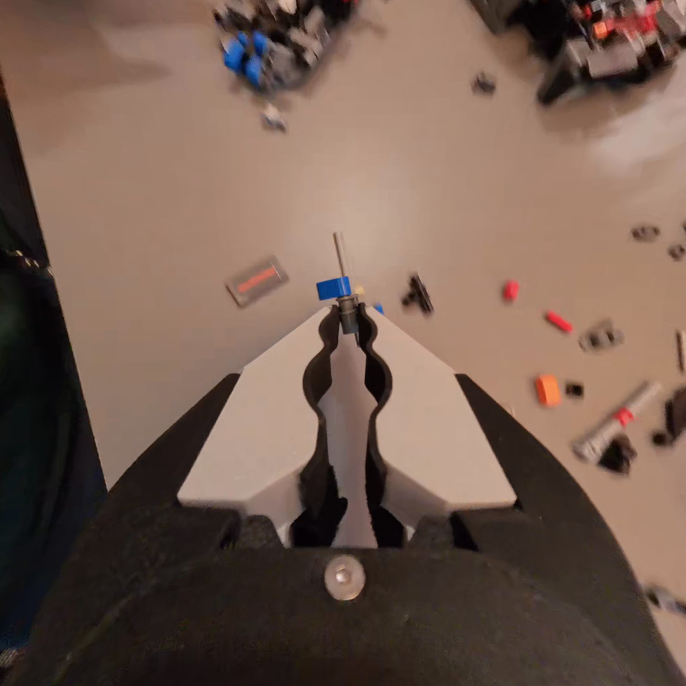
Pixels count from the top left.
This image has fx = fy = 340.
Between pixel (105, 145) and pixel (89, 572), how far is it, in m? 0.243
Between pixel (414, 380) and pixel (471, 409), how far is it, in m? 0.016
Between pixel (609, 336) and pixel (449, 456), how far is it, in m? 0.181
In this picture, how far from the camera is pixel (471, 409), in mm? 83
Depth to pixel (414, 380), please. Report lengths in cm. 9.2
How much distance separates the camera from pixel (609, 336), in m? 0.193
